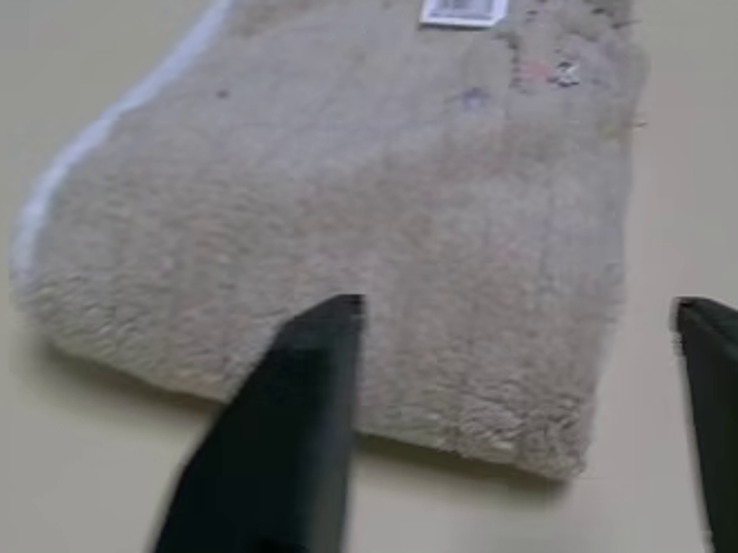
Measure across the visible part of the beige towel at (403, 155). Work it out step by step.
Real size ≈ 14.2 cm
Opposite edges: (129, 95), (626, 204)
Size in pixels = sqrt((626 - 129)^2 + (204 - 95)^2) = 509 px
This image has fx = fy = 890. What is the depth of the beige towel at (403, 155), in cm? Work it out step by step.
Distance from the camera = focal length * real size / size in pixels = 890 * 14.2 / 509 = 24.8 cm
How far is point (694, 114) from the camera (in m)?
0.32
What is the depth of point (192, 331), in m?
0.21
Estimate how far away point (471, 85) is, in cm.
24.6
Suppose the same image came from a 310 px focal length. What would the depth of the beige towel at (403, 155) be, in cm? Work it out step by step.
Distance from the camera = focal length * real size / size in pixels = 310 * 14.2 / 509 = 8.6 cm
